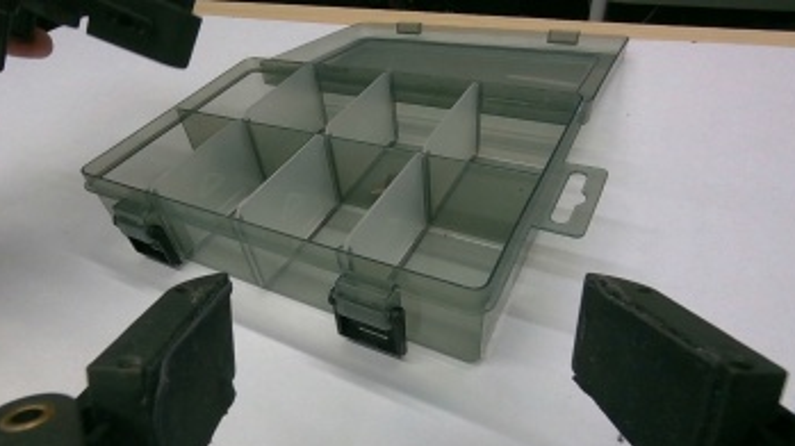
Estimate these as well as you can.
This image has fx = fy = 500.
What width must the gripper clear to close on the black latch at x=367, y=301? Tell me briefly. The black latch at x=367, y=301 has a width of 28mm.
